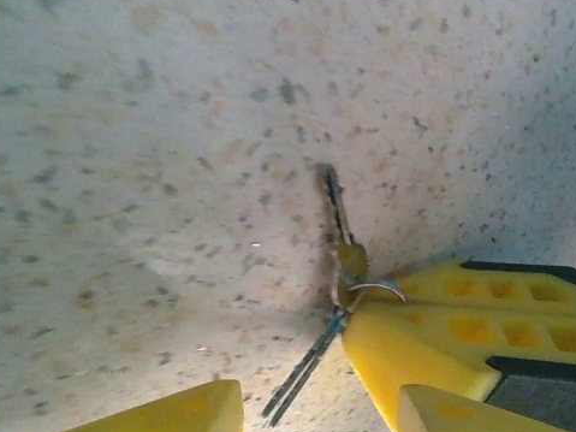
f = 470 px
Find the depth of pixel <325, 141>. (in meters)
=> 0.098 m
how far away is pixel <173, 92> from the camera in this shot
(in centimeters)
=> 7.6 cm
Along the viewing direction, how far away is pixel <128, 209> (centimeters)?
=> 8.1 cm
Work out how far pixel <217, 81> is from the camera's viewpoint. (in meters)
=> 0.079 m
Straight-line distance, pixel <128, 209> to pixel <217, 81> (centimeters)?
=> 2.6 cm
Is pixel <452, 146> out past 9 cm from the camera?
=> Yep
